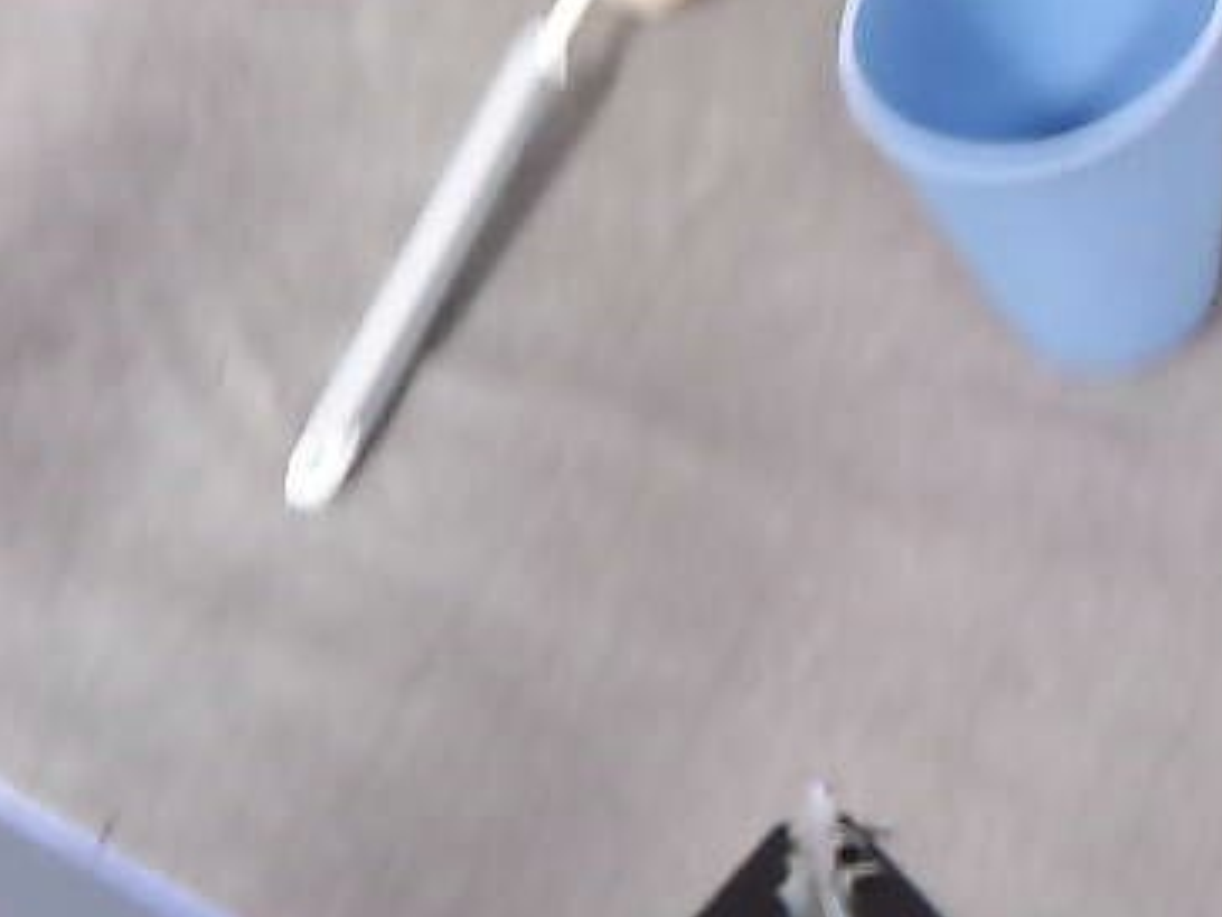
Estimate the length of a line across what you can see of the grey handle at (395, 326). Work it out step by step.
Real size: about 17.3 cm
Edge pixels: (296, 507), (553, 39)
Apparent size = sqrt((553 - 296)^2 + (507 - 39)^2) = 534 px
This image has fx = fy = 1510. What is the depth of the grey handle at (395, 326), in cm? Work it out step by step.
Distance from the camera = focal length * real size / apparent size = 1510 * 17.3 / 534 = 48.9 cm
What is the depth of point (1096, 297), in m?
0.358
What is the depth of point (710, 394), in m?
0.437
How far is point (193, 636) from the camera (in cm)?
46.2
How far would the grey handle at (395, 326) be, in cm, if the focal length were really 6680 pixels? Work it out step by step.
Distance from the camera = focal length * real size / apparent size = 6680 * 17.3 / 534 = 216.4 cm
